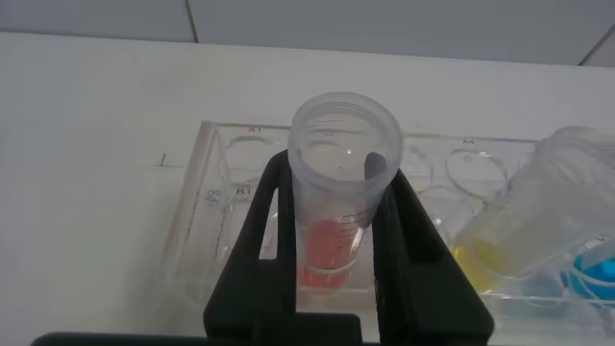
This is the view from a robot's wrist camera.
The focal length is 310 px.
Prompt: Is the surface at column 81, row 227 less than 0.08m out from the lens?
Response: No

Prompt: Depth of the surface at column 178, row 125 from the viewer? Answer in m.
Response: The z-distance from the camera to the surface at column 178, row 125 is 0.26m.

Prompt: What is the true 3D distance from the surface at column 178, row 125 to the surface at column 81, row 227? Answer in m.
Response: A straight line from the surface at column 178, row 125 to the surface at column 81, row 227 would be 0.10m long.

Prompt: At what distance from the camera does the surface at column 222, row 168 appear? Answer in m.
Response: The range from the camera to the surface at column 222, row 168 is 0.24m.

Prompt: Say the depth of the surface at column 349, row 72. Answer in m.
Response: From the viewpoint of this photo, the surface at column 349, row 72 is 0.31m away.

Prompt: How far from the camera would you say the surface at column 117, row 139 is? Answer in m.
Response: Looking through the camera, the surface at column 117, row 139 is about 0.25m away.

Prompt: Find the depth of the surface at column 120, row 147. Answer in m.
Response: Along the camera's viewing axis, the surface at column 120, row 147 is 0.25m out.

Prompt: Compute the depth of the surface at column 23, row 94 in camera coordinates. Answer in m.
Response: The distance between the lens and the surface at column 23, row 94 is 0.28m.

